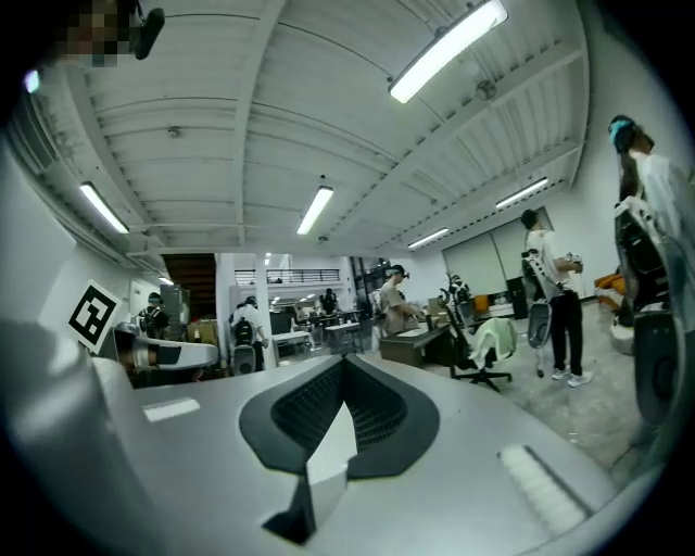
Could you check if the spot at column 404, row 350 is closer to the camera than 2 m? Yes or no?
=> yes
Depth to the spot at column 290, row 226, please.
=> 3.18 m
Which object lies further away from the lens, the spot at column 446, row 209 or the spot at column 366, row 187?
=> the spot at column 446, row 209
Estimate the distance between the camera and the spot at column 405, row 235.
=> 4.31 m
how far apart the spot at column 404, row 350 and the spot at column 333, row 214
=> 2.56 m
